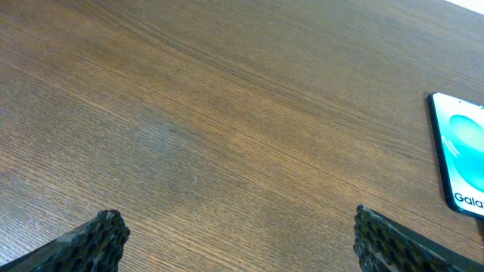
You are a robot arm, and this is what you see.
Side offset from my fingertips to the phone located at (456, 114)?
A) left 258 mm
B) right 258 mm
B) right 258 mm
From the tips of the fingers, how far forward along the approach axis is the phone?
A) 205 mm
B) 412 mm
A) 205 mm
